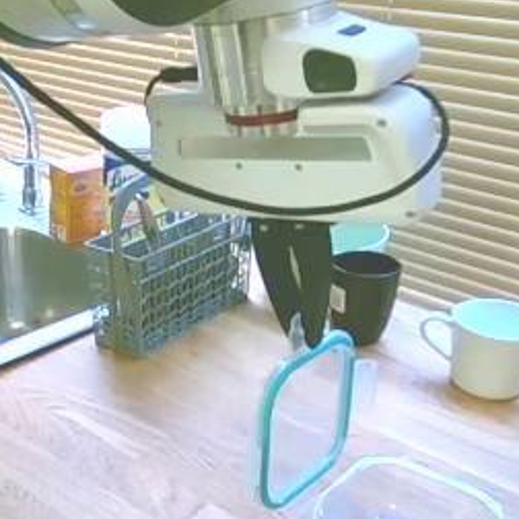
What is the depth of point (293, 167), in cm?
49.7
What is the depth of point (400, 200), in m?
0.464
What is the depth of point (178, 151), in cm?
54.6
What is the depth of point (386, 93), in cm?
43.7
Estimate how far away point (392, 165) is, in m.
0.456
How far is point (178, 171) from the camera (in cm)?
55.5
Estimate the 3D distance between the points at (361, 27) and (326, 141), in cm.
6.4
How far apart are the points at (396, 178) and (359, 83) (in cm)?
5.9
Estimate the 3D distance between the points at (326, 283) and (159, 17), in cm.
22.6
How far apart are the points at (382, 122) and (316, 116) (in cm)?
4.0
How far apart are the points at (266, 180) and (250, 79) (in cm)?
7.3
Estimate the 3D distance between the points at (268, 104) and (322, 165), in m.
0.048
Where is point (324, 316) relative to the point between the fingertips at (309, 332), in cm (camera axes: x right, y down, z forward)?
0.9, -1.1, -1.1
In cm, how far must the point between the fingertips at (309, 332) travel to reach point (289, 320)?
2.0
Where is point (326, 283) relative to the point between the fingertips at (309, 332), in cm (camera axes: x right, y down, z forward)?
0.8, -3.3, -2.5
